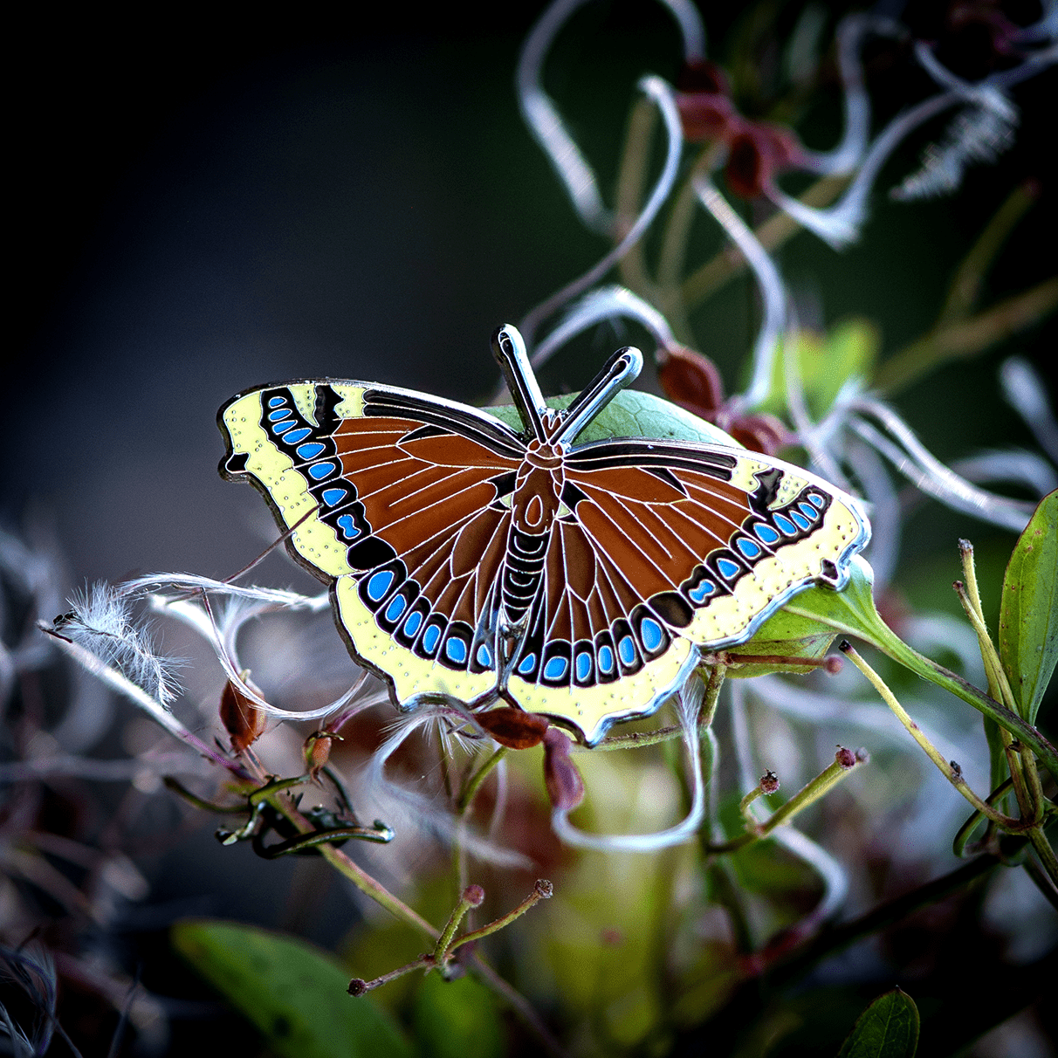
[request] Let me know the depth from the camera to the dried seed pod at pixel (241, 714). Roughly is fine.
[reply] approximately 99 millimeters
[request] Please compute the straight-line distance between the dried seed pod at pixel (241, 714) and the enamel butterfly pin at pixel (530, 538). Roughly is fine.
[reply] approximately 25 millimeters
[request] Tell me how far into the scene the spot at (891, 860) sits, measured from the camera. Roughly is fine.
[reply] approximately 147 millimeters
